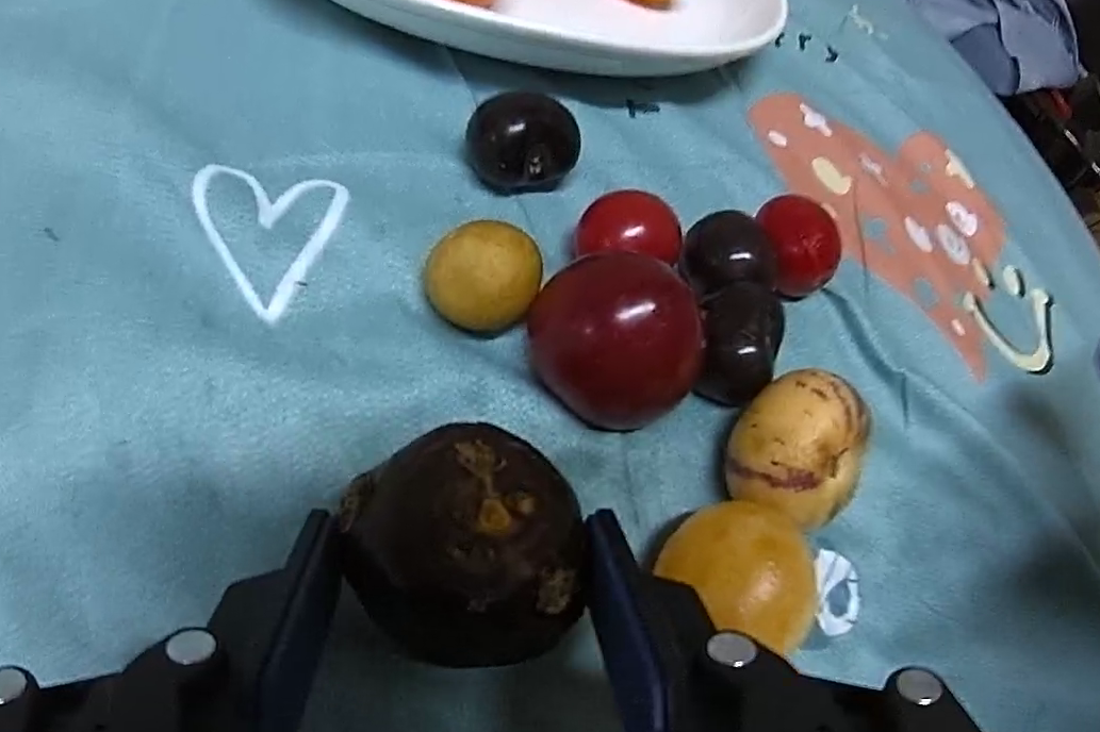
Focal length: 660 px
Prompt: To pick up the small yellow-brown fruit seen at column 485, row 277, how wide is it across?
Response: 26 millimeters wide.

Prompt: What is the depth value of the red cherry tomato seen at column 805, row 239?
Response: I'd estimate 174 millimeters.

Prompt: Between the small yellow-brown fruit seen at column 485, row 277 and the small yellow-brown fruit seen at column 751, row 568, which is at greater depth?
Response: The small yellow-brown fruit seen at column 485, row 277 is more distant.

